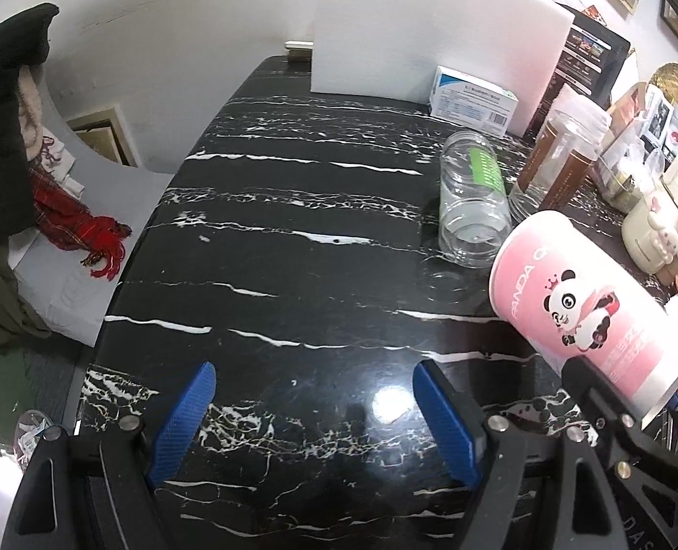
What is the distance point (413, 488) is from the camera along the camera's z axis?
0.138 metres

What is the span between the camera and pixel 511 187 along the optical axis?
303 mm

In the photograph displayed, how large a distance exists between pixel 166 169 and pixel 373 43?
2.393 ft

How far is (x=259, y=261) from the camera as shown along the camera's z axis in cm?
21.2

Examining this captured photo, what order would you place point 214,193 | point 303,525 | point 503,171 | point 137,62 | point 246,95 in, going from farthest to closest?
1. point 137,62
2. point 246,95
3. point 503,171
4. point 214,193
5. point 303,525

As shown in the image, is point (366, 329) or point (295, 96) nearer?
point (366, 329)

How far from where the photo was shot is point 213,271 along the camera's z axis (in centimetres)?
20.3

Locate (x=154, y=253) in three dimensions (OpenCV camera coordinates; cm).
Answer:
(-14.7, -1.8, 20.6)

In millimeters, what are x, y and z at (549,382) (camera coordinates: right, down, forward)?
(166, 83, 179)

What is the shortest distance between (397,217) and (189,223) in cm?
17.7

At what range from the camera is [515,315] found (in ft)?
0.492

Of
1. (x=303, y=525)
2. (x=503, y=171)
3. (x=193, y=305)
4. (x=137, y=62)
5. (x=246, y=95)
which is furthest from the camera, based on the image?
(x=137, y=62)

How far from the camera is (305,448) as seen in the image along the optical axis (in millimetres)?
148

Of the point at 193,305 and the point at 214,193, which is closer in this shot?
the point at 193,305

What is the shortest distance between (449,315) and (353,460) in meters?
0.118

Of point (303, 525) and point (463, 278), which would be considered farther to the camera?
point (463, 278)

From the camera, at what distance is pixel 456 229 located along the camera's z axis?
0.198m

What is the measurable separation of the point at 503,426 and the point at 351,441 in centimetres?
10.4

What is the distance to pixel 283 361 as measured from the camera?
0.174 meters

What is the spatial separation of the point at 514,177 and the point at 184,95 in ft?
2.360

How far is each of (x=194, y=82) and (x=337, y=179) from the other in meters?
0.565

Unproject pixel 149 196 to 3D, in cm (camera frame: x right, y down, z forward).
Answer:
(-46.7, -20.0, 61.7)

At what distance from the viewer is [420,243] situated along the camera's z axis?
0.237 metres
